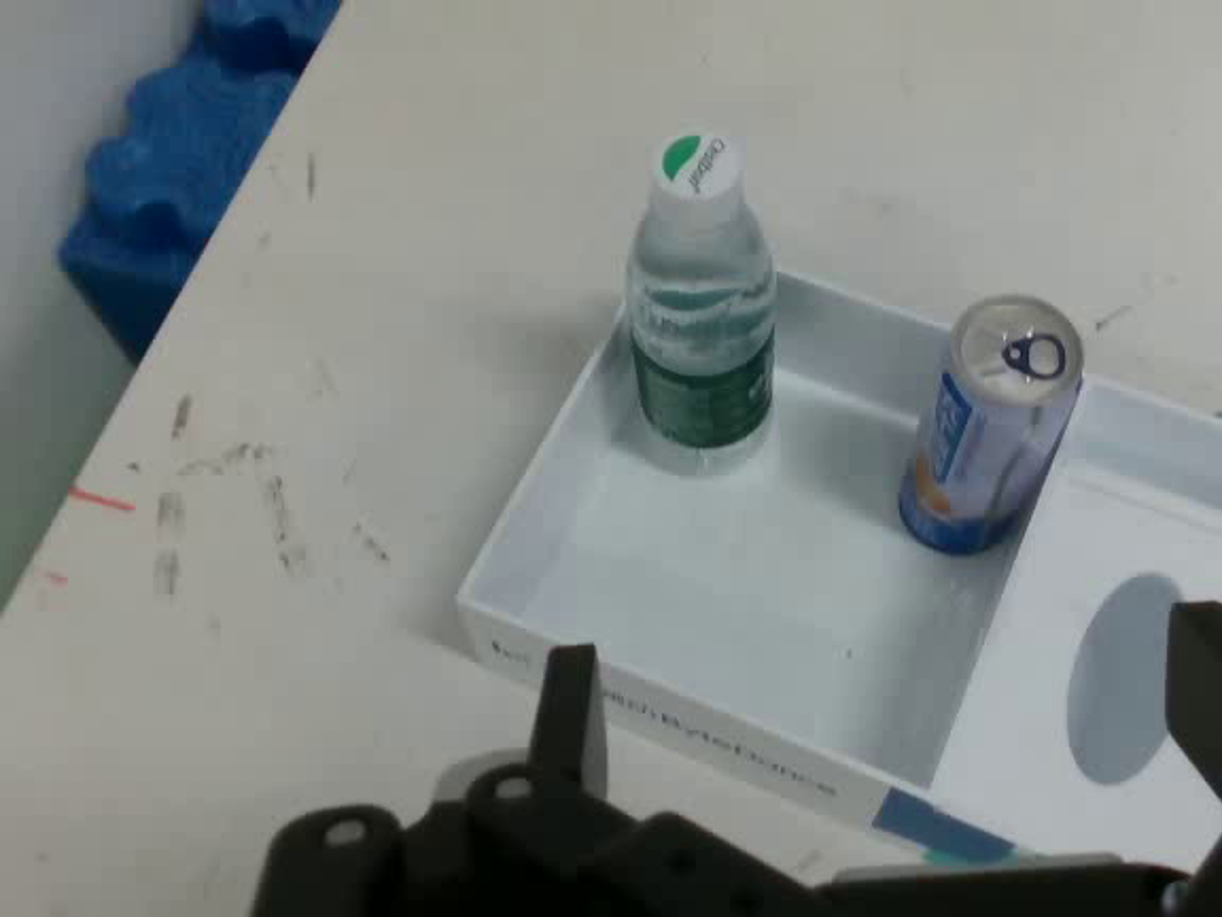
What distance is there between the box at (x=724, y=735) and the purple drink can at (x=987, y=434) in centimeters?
15.3
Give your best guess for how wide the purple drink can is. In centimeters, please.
5.2
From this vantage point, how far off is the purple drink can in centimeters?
48.0
